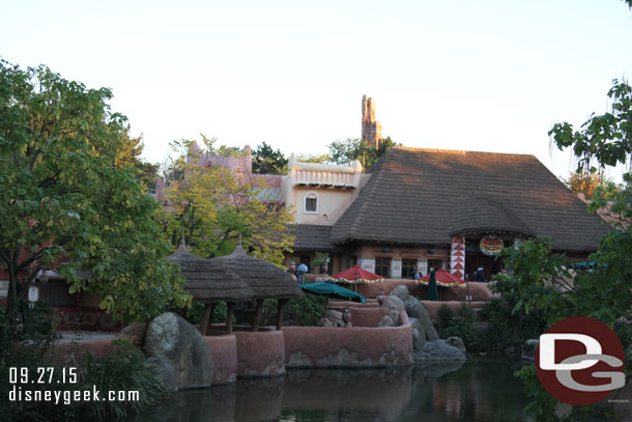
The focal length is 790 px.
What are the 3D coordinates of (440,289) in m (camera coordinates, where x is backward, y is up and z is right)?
(-37.28, -3.72, 5.89)

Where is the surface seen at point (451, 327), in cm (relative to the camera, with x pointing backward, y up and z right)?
(-3434, -505, 588)

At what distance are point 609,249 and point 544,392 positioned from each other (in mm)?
2033

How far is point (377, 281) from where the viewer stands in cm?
3550

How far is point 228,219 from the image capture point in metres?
32.8

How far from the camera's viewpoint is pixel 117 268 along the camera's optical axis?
14.9 metres

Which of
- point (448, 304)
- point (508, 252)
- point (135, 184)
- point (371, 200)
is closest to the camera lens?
point (508, 252)

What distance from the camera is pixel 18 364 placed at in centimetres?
1534

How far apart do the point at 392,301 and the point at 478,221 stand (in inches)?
405

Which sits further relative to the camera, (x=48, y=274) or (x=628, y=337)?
(x=48, y=274)

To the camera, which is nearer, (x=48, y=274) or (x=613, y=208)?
(x=613, y=208)

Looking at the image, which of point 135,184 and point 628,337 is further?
point 135,184

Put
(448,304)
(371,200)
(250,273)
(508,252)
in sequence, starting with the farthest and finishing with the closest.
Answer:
(371,200), (448,304), (250,273), (508,252)

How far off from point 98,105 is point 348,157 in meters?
56.7

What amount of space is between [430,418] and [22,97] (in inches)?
448

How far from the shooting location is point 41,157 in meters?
14.9

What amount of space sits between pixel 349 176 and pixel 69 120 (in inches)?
1169

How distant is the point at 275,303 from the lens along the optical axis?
29.0 m

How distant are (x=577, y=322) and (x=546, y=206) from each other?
114 feet

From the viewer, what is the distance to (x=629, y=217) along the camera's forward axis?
10.7 m

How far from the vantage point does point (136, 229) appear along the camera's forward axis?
15.7 metres

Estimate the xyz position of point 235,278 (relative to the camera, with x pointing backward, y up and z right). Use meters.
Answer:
(-21.84, -1.86, -2.22)

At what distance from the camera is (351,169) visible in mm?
44312
